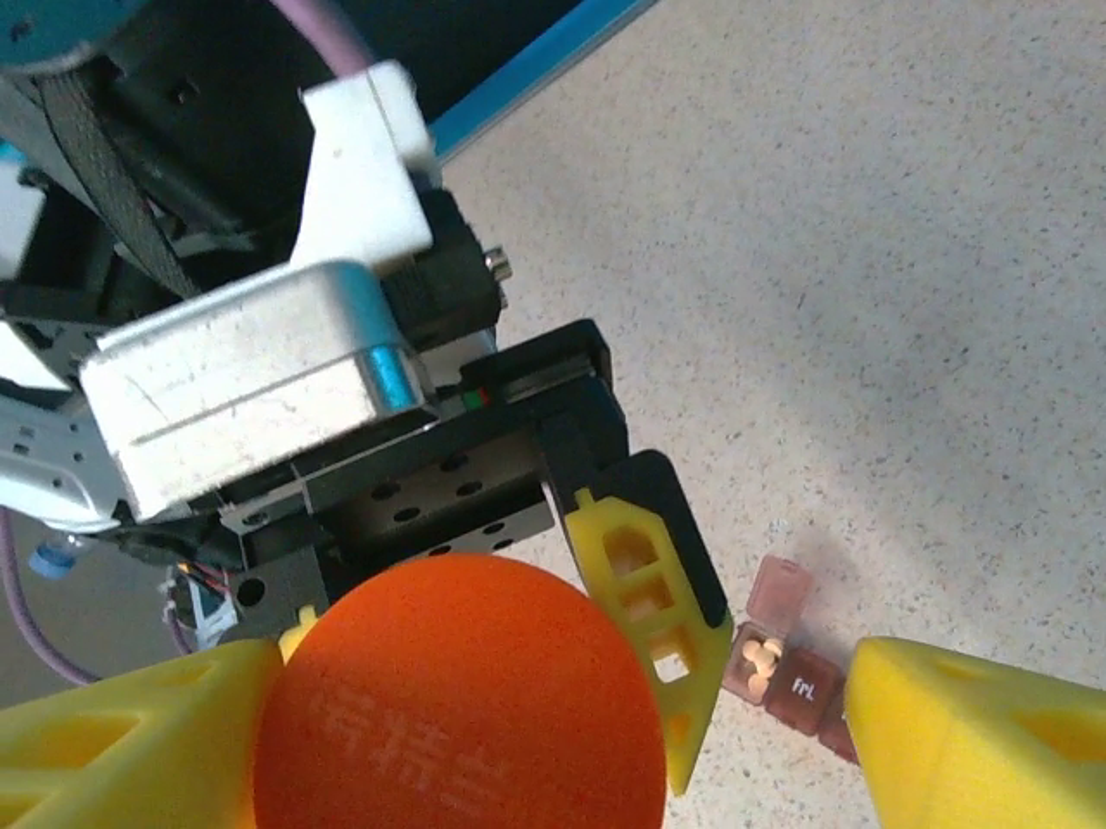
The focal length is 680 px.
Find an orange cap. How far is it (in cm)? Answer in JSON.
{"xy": [467, 691], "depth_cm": 7.9}
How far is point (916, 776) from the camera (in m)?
0.077
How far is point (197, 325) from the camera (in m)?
0.089
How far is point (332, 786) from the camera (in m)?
0.076
